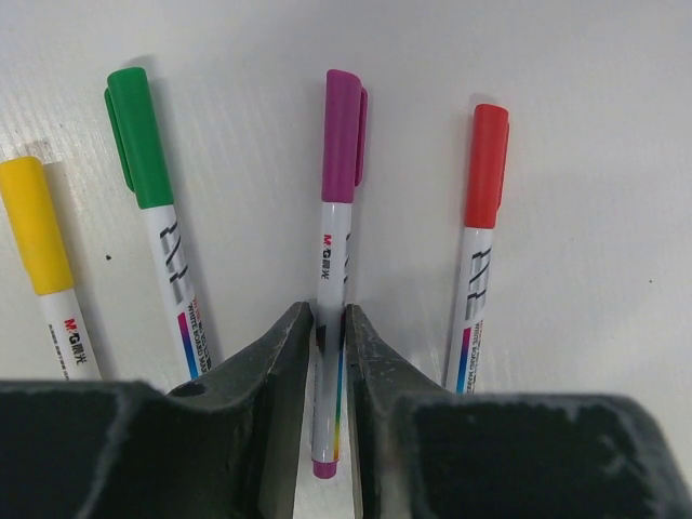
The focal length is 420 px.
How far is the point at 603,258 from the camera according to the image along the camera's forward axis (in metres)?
0.16

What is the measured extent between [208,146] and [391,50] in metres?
0.07

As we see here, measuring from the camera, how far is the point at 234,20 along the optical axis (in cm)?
13.6

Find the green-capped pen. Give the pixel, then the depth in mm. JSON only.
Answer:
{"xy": [162, 243], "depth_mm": 137}

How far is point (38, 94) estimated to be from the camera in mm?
132

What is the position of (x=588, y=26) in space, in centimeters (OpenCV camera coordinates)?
(8.8, -8.5, 15.1)

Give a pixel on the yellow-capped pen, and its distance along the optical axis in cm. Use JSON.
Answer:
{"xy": [49, 281], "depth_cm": 13.2}

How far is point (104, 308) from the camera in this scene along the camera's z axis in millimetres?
143

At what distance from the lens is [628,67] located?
0.15m

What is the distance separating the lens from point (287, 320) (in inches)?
4.79

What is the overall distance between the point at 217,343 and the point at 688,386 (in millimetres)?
194

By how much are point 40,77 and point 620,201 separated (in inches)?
8.14

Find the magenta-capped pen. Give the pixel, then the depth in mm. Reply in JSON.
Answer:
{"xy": [335, 243], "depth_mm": 142}

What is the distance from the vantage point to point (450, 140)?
150 mm

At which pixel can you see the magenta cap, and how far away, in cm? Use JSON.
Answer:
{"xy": [344, 135], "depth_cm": 13.7}

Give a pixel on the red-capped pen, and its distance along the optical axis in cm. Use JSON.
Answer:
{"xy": [477, 260], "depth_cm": 15.2}

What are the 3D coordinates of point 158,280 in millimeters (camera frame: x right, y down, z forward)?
(-63, 6, 143)

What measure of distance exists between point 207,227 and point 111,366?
5.9 cm

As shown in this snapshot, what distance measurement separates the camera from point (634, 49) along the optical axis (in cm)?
15.4

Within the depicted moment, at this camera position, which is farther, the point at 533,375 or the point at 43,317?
the point at 533,375

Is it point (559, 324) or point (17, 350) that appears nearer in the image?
point (17, 350)
